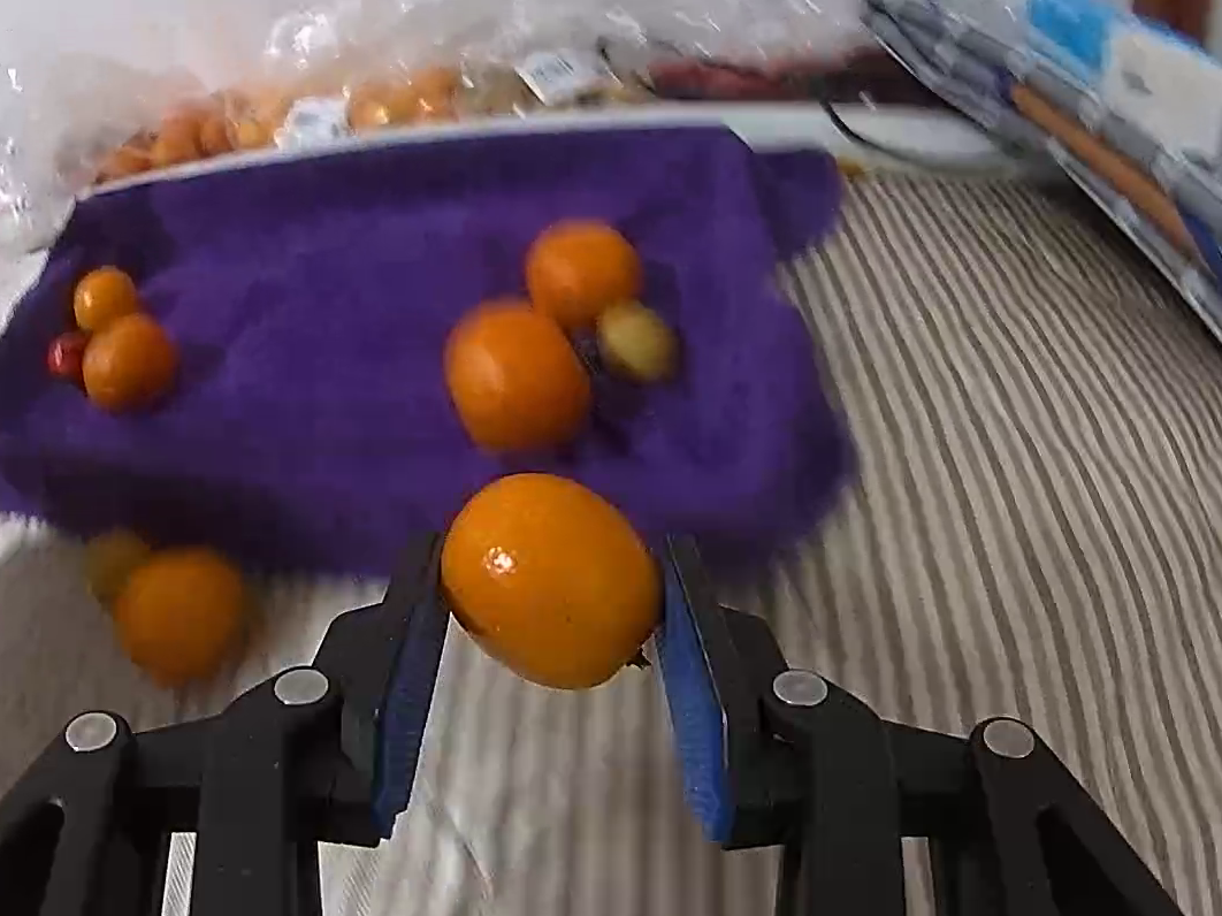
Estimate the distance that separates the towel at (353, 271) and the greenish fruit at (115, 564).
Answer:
Approximately 16.9 cm.
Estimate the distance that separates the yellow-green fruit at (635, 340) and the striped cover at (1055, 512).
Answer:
Approximately 14.2 cm.
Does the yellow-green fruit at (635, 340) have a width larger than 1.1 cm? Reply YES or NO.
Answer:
YES
